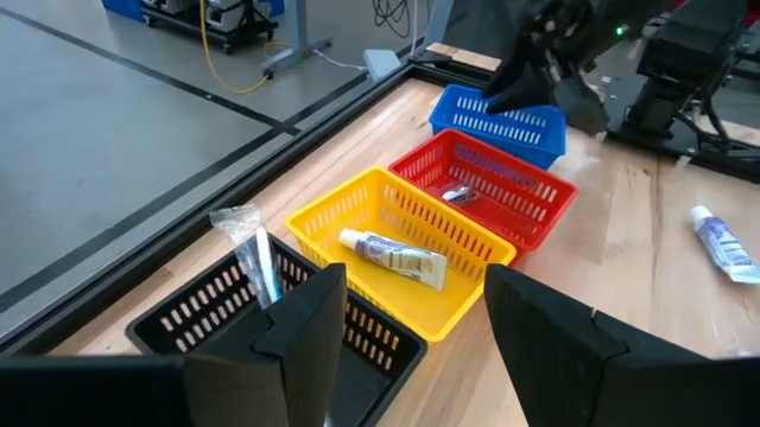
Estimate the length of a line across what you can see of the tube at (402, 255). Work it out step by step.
Real size ≈ 9.9 cm
Endpoints: (343, 230), (444, 274)
Apparent size = √((444 − 343)² + (274 − 230)²) = 110 px
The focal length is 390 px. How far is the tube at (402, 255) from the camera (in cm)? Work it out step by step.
Distance = focal length × real size ÷ apparent size = 390 × 9.9 ÷ 110 = 35.1 cm
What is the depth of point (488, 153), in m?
0.41
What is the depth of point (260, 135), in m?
1.98
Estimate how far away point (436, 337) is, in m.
0.24
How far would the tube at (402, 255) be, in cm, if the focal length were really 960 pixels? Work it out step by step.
Distance = focal length × real size ÷ apparent size = 960 × 9.9 ÷ 110 = 86.4 cm
